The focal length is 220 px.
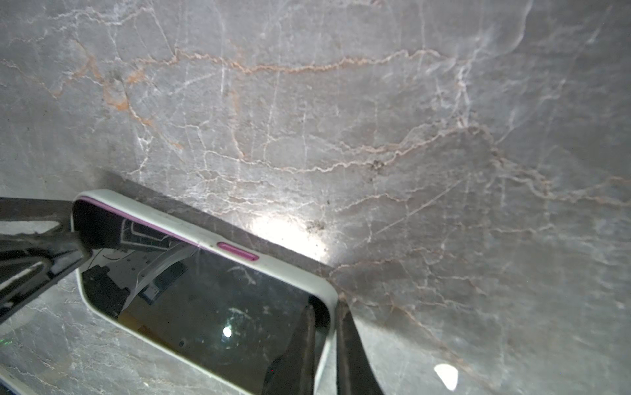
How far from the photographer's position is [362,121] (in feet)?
0.272

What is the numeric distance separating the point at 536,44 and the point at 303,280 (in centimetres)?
11.0

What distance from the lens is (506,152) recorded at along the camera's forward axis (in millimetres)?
73

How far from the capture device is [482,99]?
0.072 metres

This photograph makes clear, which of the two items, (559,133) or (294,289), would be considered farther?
(294,289)

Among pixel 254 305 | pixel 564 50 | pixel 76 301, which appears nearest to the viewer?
pixel 564 50

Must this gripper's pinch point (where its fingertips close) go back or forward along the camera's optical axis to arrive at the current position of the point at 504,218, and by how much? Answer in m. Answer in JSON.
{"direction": "back", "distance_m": 0.017}

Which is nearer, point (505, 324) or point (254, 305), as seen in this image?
point (505, 324)

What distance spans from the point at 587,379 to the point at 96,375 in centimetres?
30.1

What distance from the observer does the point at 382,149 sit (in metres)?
0.083

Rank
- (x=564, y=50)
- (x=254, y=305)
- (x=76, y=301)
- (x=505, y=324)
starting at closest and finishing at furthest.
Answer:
(x=564, y=50)
(x=505, y=324)
(x=254, y=305)
(x=76, y=301)

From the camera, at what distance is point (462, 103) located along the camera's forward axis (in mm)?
74

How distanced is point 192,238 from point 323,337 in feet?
0.241

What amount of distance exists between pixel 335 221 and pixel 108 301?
0.477ft

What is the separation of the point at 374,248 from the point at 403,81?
2.37 inches

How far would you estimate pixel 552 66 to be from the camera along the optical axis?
0.066 meters

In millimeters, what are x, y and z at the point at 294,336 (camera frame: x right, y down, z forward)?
(-10, 45, 73)

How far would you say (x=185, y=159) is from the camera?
108mm

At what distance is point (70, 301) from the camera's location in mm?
164

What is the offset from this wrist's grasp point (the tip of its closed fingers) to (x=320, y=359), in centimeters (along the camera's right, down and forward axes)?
(-0.1, 2.2, 0.7)

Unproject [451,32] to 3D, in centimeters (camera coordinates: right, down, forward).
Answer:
(4.0, -4.6, 7.0)

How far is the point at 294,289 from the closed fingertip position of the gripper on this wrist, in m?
0.015

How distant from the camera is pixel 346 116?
0.276ft

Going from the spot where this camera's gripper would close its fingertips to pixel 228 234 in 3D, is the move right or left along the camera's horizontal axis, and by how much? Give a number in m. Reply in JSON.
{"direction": "left", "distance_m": 0.046}

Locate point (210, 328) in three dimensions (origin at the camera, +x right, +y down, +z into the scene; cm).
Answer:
(-6.0, 6.9, 11.8)

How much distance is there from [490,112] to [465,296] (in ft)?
0.210
